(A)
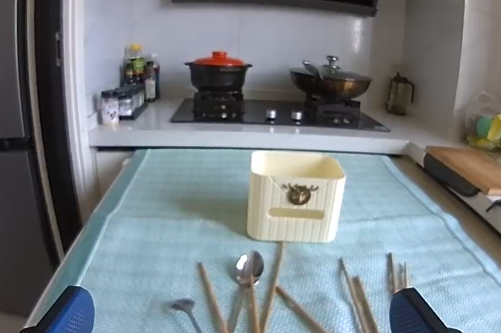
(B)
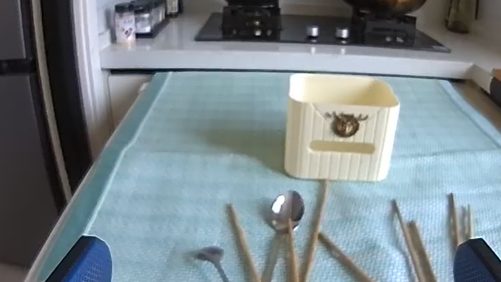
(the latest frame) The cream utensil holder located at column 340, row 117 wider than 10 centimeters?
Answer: Yes
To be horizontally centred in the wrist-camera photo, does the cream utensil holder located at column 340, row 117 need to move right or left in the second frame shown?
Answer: Left
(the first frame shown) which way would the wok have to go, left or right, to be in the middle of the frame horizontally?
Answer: Left
